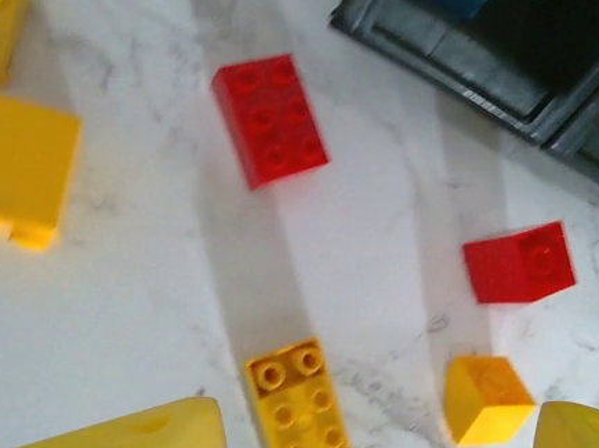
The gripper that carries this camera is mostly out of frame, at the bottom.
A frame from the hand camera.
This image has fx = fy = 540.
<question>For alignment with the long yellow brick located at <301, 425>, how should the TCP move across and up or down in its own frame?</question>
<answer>Go 0.031 m to the left and 0.088 m down.</answer>
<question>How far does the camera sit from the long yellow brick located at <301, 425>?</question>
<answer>Depth: 0.211 m.</answer>
